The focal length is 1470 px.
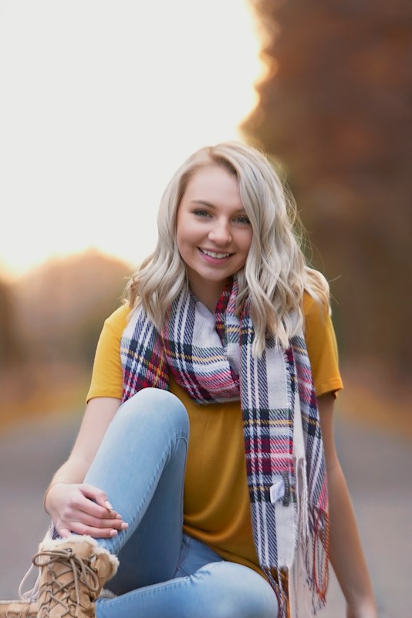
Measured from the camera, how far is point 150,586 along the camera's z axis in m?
3.98

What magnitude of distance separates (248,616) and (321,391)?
659 millimetres

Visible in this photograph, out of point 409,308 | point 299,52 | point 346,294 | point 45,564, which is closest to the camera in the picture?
point 45,564

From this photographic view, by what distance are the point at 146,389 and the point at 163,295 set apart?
30 centimetres

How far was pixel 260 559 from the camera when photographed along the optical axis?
13.1 feet

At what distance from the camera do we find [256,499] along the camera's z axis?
158 inches

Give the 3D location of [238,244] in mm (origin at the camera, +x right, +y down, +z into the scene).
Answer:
(90, -179, 4129)

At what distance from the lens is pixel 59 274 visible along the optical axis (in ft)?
247

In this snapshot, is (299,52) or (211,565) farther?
(299,52)

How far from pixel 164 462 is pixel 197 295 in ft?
1.90

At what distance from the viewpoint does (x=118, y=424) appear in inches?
153

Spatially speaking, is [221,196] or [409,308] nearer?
[221,196]

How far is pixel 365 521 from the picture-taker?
9549 millimetres

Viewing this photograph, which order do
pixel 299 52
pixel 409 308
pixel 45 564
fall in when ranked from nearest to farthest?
pixel 45 564 → pixel 299 52 → pixel 409 308

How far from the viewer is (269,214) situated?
4.10m

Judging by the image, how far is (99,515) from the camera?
3665 millimetres

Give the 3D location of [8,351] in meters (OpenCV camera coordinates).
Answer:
(-6.35, 1.36, 47.29)

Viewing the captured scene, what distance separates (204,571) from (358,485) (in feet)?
29.7

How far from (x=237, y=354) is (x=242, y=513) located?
0.48 metres

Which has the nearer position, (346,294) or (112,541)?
(112,541)

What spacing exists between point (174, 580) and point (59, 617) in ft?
1.18

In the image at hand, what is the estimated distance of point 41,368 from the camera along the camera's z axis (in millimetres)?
55740

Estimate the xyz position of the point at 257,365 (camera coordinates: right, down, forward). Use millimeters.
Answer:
(140, 154, 4017)
